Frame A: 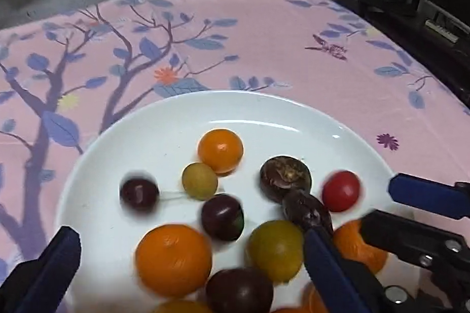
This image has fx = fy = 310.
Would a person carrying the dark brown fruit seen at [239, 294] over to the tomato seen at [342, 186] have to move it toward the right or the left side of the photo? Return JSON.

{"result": "right"}

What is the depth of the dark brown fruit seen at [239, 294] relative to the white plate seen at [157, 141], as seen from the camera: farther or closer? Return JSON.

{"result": "closer"}

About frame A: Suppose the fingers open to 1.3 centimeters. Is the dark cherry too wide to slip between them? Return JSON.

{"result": true}

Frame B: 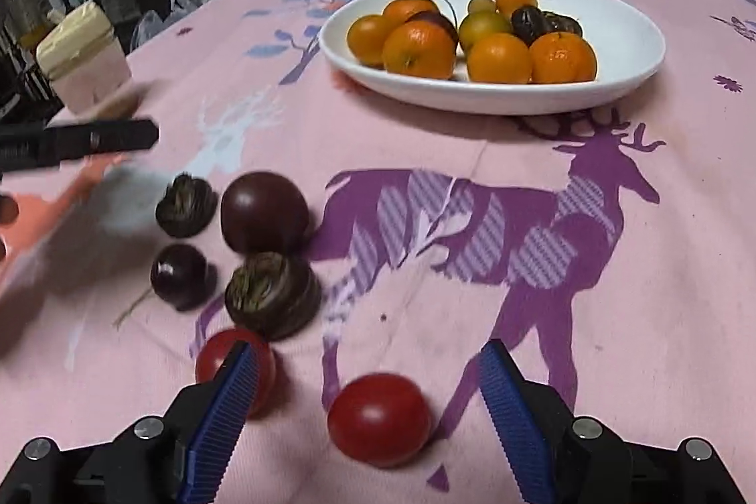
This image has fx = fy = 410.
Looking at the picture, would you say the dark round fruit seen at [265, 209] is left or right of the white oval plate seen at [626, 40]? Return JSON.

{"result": "left"}

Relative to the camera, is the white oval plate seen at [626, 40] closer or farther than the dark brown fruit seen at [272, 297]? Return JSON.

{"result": "farther"}

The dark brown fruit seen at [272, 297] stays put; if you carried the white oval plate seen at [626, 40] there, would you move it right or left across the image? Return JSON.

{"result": "left"}

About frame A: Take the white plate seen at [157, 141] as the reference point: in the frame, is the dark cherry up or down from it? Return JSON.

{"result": "down"}

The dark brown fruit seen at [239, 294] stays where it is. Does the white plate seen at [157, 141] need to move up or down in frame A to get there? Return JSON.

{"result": "down"}

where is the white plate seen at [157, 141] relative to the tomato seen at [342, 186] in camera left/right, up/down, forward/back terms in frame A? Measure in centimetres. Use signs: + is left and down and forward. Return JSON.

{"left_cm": 13.7, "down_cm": -3.4, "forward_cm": 5.2}

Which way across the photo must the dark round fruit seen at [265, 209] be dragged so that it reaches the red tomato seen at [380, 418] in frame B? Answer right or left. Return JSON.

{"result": "right"}

